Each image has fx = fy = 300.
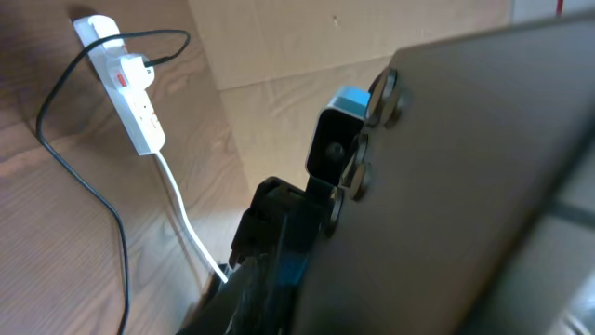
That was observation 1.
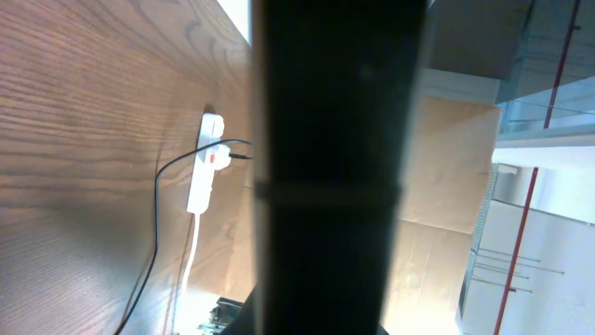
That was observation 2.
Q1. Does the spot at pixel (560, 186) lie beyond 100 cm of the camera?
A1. Yep

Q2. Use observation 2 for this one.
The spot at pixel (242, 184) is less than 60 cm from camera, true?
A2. Nope

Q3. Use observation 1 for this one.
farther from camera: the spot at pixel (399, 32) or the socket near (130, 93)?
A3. The spot at pixel (399, 32) lies farther out.

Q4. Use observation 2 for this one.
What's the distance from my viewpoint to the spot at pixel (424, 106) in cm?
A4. It's 95.8 cm away.

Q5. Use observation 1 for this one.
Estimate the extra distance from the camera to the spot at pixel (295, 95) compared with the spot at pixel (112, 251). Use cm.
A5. By about 46.0 cm.

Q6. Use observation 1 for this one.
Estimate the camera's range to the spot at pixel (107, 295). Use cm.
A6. About 38.0 cm.

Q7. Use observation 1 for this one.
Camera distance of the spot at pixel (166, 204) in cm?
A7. 53.9 cm, roughly.

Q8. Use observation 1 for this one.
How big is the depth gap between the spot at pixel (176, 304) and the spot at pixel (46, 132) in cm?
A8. 18.3 cm farther.

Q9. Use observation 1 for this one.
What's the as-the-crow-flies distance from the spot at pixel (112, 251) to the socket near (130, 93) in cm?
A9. The distance is about 22.9 cm.

